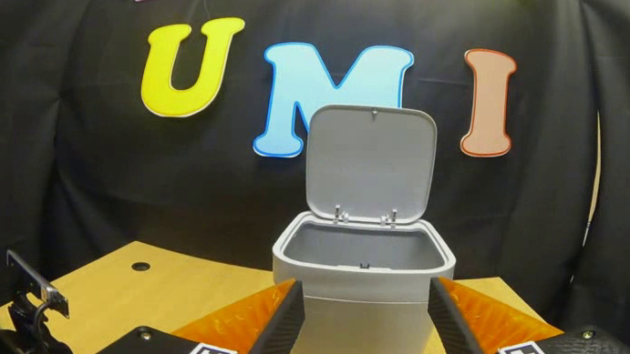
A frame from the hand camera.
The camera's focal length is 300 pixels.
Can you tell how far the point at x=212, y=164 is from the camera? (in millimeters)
682 millimeters
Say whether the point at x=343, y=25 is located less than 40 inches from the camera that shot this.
yes
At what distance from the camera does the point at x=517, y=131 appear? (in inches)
23.0 inches
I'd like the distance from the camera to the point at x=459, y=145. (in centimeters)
60.2 centimeters
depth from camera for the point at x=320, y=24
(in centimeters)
59.9 centimeters
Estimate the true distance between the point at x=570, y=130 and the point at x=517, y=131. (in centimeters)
16.6 centimeters
